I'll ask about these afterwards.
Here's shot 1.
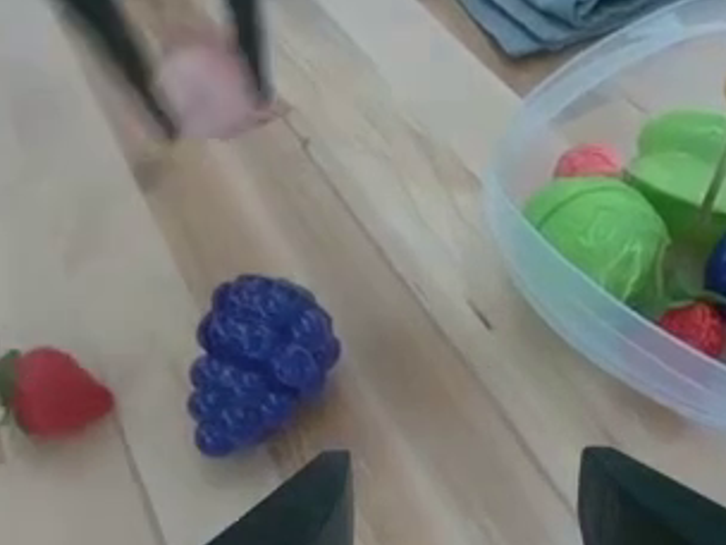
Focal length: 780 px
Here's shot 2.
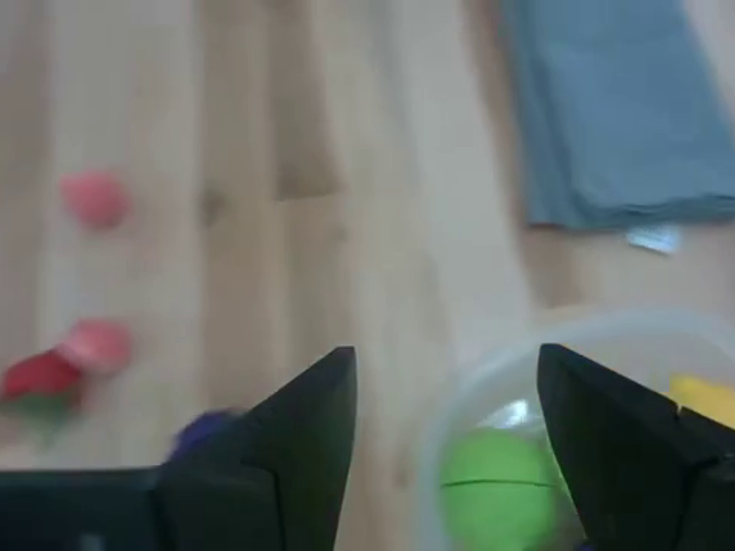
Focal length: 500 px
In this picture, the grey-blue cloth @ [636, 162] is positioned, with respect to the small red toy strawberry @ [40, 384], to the right.
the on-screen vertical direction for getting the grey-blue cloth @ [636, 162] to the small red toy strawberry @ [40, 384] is down
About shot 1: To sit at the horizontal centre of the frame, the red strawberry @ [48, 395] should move right.
